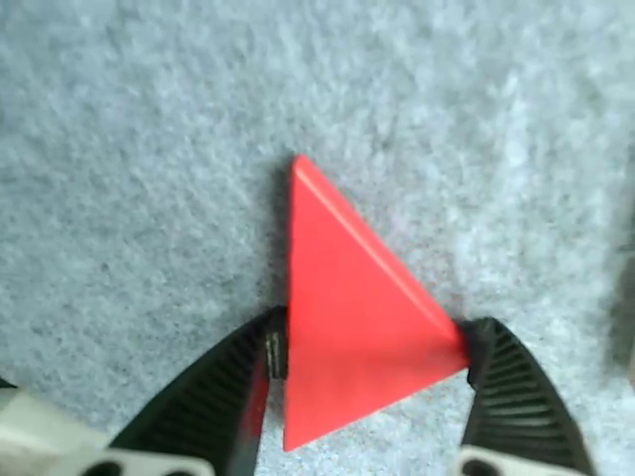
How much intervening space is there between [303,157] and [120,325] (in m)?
0.077

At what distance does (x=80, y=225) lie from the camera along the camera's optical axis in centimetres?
11.3

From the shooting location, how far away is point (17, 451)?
0.130 metres

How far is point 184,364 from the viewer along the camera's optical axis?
13.5 centimetres

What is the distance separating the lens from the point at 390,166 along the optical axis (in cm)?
9.7

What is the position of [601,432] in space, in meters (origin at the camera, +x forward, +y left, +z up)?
(0.130, -0.080, -0.057)

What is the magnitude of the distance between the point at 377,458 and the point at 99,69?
13.6cm

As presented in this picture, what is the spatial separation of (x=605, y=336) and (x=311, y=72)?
0.316 ft

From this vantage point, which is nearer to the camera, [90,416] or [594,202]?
[594,202]

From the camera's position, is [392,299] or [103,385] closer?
[392,299]

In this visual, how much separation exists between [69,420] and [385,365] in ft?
0.360

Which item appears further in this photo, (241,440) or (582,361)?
(582,361)

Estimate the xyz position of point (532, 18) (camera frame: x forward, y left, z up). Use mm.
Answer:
(80, -36, 39)

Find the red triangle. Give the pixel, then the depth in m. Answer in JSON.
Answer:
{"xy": [348, 308], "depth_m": 0.106}

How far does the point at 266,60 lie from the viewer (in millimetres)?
89

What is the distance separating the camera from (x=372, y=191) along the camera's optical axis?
10.0 cm

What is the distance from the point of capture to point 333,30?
3.33 inches

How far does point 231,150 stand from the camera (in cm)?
9.9
